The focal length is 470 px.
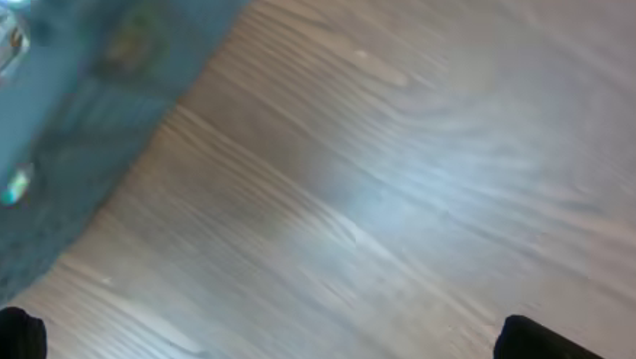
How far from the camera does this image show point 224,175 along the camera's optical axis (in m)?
0.391

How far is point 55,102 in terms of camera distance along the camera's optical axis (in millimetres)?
113

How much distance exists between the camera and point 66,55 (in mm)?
111

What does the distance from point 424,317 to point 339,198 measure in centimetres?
12.3

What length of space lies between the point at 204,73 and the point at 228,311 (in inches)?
7.98

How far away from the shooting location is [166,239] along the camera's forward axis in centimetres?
39.2

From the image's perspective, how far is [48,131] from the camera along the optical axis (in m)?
0.117

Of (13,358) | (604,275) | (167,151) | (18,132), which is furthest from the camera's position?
(604,275)

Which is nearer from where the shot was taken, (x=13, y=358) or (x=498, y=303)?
(x=13, y=358)

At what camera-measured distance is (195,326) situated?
39.9 centimetres

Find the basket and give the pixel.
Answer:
(89,96)

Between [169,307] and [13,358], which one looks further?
[169,307]

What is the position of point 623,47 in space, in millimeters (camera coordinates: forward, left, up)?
(403, -243, 106)

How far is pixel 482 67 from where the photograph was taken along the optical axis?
398mm

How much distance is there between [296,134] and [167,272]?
16.1cm

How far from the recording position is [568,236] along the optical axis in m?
0.410

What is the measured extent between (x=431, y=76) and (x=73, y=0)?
32.7 cm

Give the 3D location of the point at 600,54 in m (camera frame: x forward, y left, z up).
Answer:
(0.402, -0.225, 0.101)
